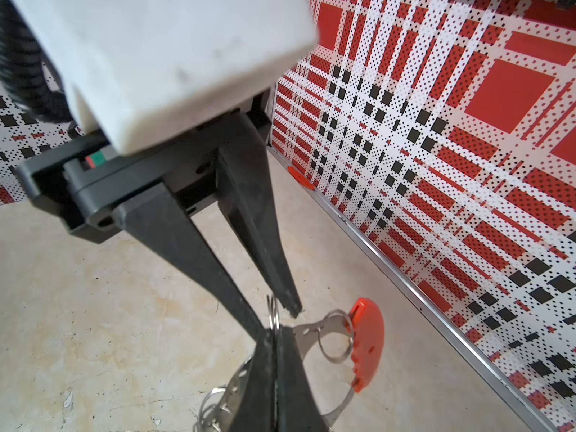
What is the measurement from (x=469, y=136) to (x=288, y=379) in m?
0.465

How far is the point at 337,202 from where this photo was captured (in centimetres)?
69.2

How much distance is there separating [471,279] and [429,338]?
130mm

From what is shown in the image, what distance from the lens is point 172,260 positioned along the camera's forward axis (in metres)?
0.091

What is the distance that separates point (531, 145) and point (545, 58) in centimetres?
9.9

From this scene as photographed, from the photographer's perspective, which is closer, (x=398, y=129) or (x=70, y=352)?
(x=70, y=352)

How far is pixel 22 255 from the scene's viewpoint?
41.1 cm

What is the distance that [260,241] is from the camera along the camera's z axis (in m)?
0.108

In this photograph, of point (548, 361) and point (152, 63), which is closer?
point (152, 63)

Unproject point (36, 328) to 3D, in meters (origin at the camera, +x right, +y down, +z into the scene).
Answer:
(-0.379, 0.158, 0.344)

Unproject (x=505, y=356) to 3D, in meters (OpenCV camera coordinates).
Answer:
(0.390, 0.237, 0.462)

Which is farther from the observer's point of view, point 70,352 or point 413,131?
point 413,131

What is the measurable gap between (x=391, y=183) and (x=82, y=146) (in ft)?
1.792

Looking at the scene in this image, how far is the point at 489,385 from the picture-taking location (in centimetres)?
42.6

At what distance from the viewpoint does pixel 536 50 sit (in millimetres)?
312

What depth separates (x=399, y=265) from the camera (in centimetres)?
59.2

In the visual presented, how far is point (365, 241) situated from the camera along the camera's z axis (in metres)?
0.613

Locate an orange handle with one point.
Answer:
(368, 344)
